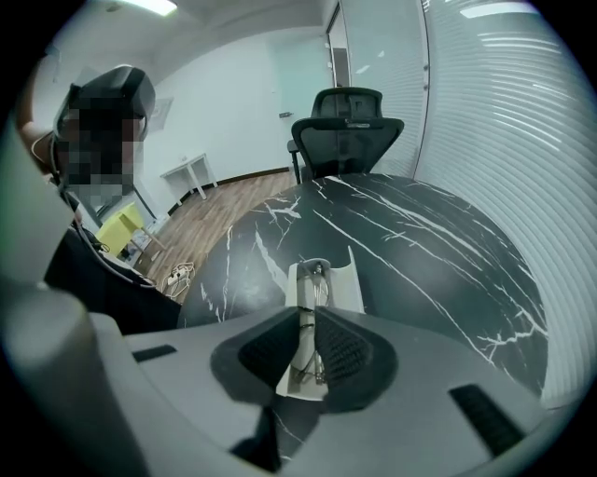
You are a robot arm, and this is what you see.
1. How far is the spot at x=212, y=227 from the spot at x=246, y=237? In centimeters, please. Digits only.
152.1
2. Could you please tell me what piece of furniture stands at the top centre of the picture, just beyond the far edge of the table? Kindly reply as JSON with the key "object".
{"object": "black office chair"}
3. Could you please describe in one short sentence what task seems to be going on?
The gripper seems to be handling an open, light-coloured case on a dark marble-patterned table.
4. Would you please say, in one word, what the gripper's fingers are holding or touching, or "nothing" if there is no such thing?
Case
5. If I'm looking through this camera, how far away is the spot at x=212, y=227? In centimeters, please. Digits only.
148.9
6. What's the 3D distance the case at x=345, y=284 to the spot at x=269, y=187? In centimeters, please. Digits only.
207.4
